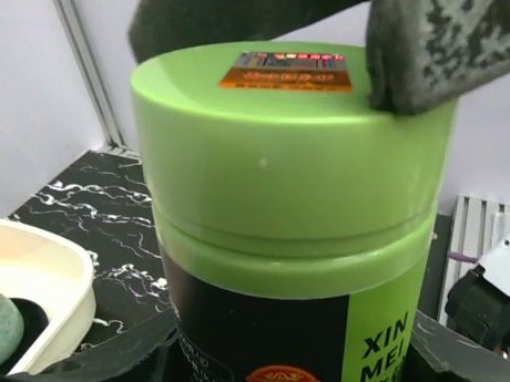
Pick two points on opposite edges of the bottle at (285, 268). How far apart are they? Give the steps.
Real span ≈ 4.5 cm
Endpoints: (165, 268), (425, 268)
Apparent span = 425 - 165 = 260 px
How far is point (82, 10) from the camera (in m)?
0.756
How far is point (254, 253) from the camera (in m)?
0.063
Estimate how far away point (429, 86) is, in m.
0.047
